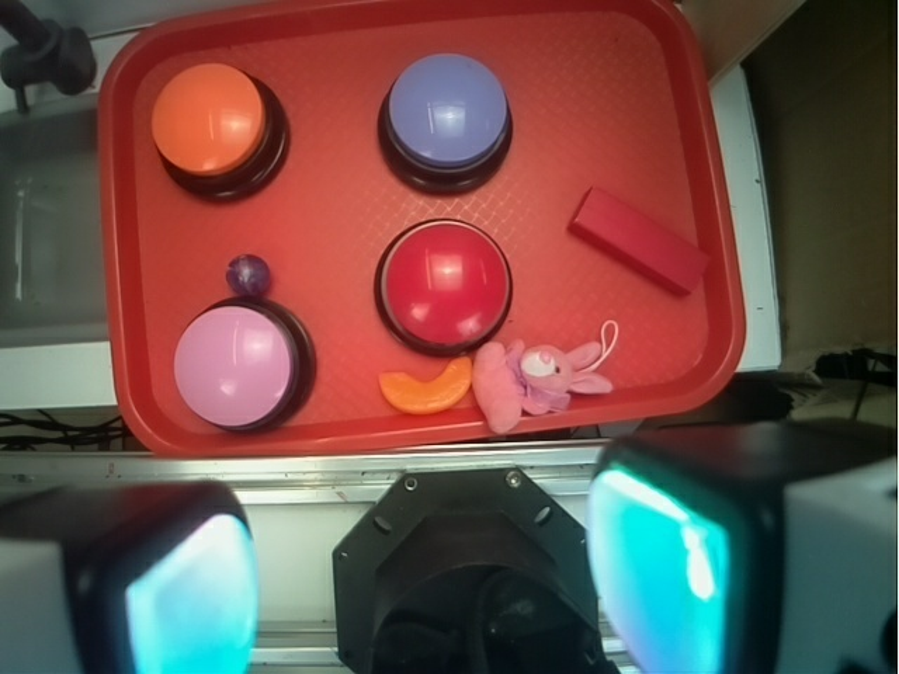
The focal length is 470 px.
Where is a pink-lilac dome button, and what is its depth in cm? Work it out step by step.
Location: (235, 365)
Edges: (174, 364), (313, 364)
Size in pixels = 313 - 174 = 139 px
Physical size: about 7.9 cm
Distance = focal length * physical size / size in pixels = 470 * 7.9 / 139 = 26.7 cm
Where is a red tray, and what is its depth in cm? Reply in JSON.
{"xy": [330, 302], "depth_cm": 29.7}
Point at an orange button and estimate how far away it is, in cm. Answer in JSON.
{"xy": [211, 124], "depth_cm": 26.1}
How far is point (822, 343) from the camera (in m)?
0.30
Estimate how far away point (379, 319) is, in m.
0.30
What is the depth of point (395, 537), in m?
0.26
